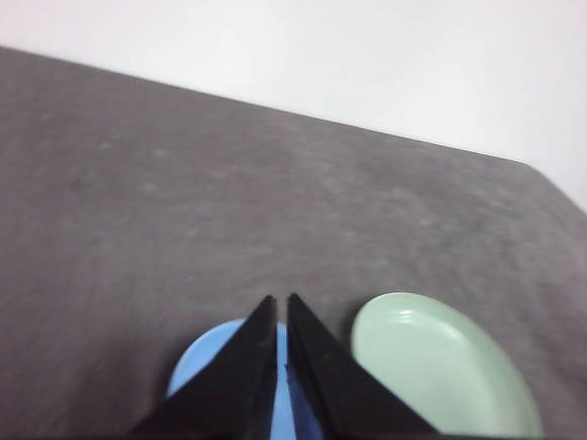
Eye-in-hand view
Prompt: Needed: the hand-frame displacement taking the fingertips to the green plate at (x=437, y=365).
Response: right by 6.3 inches, down by 10.2 inches, forward by 11.1 inches

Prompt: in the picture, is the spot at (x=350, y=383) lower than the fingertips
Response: yes

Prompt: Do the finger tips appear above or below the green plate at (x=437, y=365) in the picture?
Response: above

